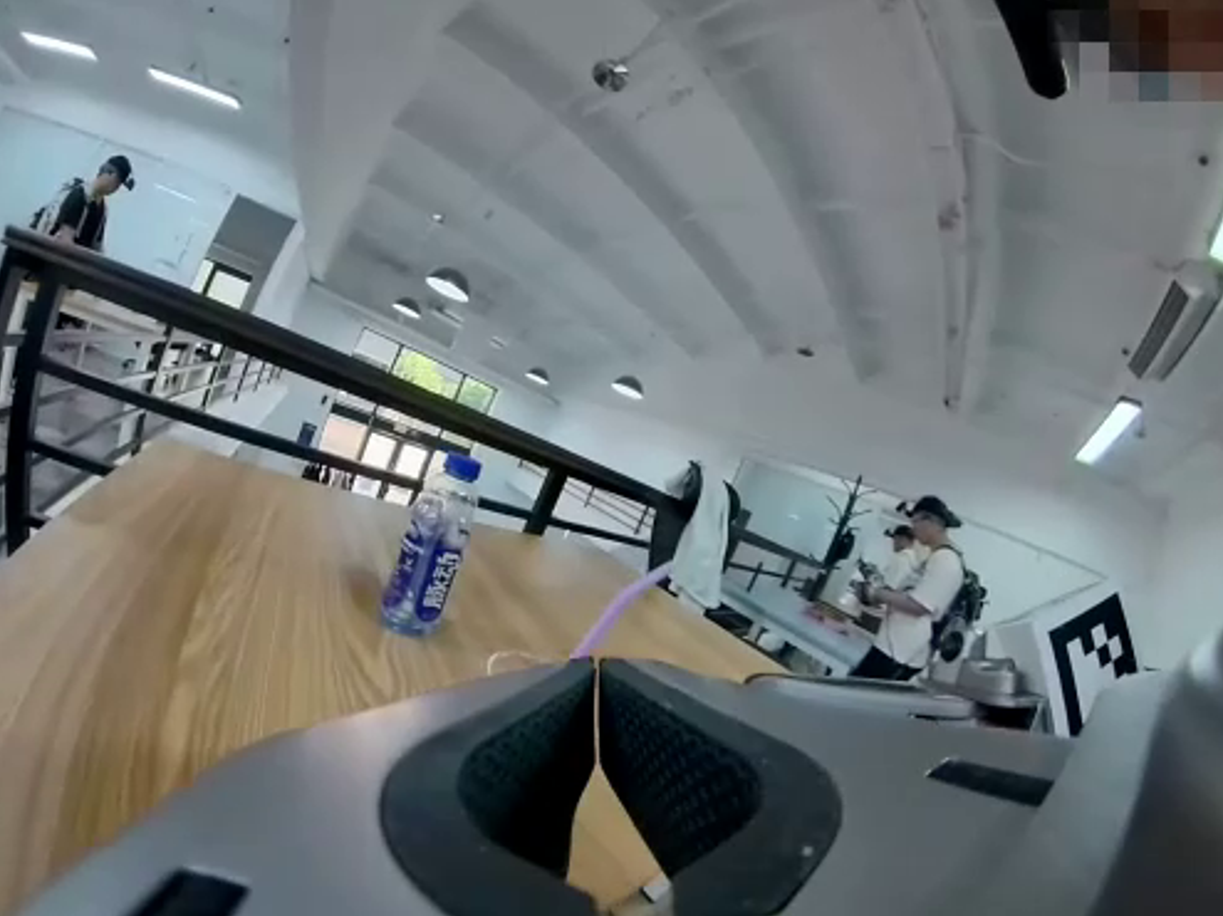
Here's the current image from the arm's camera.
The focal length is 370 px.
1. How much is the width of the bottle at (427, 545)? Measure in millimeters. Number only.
69
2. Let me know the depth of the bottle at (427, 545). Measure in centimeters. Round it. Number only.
37
